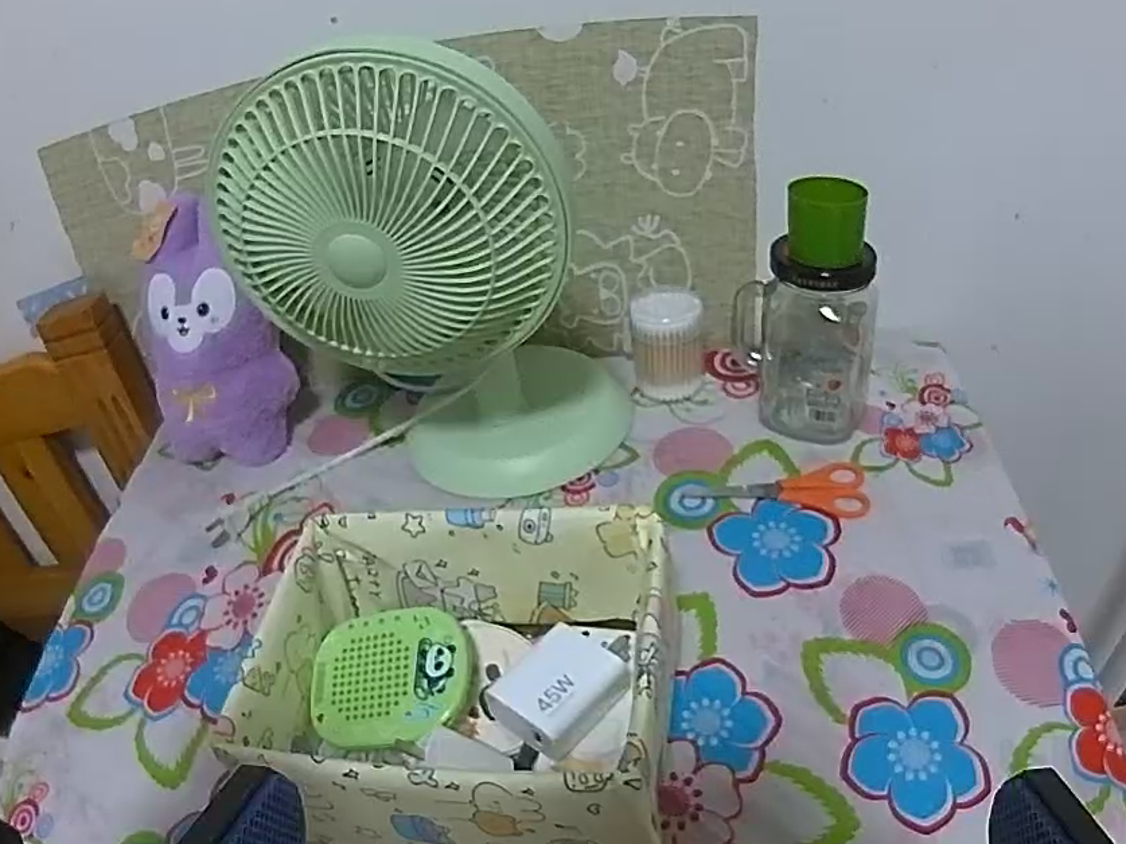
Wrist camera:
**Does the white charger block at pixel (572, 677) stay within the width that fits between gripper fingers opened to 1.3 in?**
nope

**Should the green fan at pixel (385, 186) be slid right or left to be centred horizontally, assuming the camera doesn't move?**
right

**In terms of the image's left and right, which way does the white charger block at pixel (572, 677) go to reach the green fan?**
left

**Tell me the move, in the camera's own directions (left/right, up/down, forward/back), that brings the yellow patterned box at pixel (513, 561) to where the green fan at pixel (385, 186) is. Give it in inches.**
2.3 in left / 7.4 in up / 2.7 in back

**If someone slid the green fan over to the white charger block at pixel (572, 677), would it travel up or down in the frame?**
down

